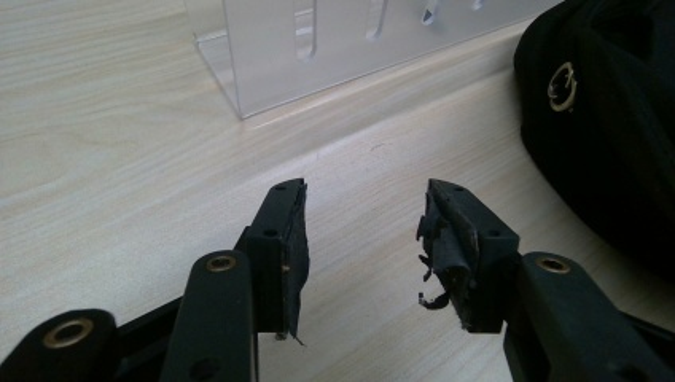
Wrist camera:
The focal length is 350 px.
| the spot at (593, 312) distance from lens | 6 cm |
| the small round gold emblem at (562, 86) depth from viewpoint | 16 cm |
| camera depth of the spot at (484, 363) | 14 cm |
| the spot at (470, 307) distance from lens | 8 cm |
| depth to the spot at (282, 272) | 8 cm |
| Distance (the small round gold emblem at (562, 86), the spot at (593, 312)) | 14 cm |
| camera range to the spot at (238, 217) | 15 cm |
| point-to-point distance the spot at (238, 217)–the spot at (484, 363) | 12 cm |
